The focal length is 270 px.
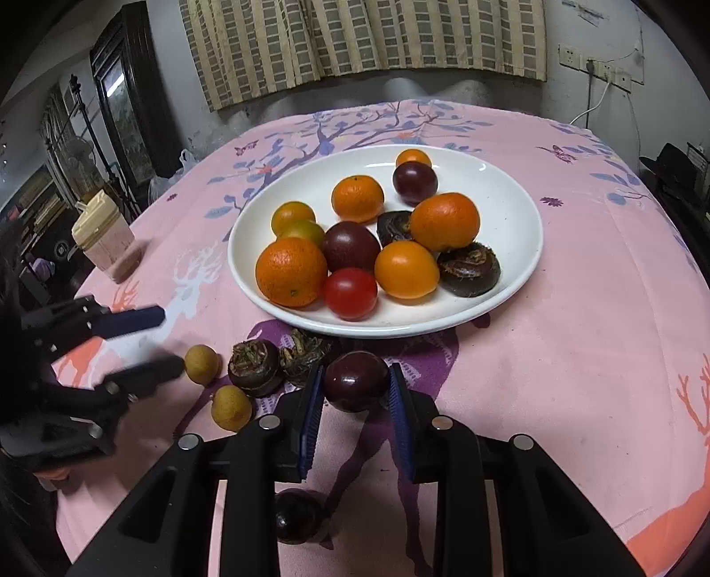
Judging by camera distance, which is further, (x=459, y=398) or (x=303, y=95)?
(x=303, y=95)

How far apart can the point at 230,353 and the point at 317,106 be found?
1.142 m

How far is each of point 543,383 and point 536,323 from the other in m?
0.041

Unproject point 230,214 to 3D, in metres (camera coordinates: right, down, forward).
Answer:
(-0.164, -0.113, 0.313)

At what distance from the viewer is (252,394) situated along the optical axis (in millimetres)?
148

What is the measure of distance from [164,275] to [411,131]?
42.0 centimetres

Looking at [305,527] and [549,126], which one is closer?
[305,527]

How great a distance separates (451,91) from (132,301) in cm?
110.3

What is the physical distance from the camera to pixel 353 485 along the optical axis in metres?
0.115

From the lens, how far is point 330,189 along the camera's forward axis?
27.9cm

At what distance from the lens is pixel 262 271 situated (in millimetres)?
152

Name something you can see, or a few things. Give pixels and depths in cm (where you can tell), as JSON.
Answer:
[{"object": "dark cherry", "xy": [297, 515], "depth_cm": 9.1}, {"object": "cream lid", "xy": [98, 215]}, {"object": "white plate", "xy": [524, 200], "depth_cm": 18.7}, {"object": "dark purple fruit", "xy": [355, 386], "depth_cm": 10.8}]

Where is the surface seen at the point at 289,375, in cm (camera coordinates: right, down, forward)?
(-3.6, 3.9, 13.9)

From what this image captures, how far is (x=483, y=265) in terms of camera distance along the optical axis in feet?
0.491

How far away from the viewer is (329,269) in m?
0.174

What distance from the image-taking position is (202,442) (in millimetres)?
66

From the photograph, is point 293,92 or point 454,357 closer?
point 454,357

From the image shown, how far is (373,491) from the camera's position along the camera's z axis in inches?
4.38
